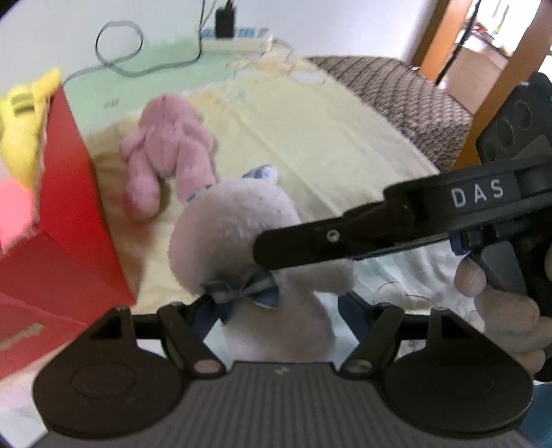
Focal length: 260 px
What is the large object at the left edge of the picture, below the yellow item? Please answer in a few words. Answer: A red box
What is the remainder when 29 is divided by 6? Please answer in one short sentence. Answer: The remainder is 5.
What distance separates the power strip at (238, 40) from the camera (metres)? Tell me briefly. Answer: Its depth is about 0.394 m.
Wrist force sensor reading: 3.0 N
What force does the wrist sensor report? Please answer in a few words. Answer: 3.0 N
what is distance of the brown patterned cover at (407, 93) to the camera
[metres] Tell me briefly. Answer: I'd say 0.710 m.
I want to know how far the spot at (238, 227) is from the camera. [metres] Tell me briefly. Answer: I'd say 0.115 m.
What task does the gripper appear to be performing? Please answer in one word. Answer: Grasping
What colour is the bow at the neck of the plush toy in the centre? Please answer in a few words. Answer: Dark blue
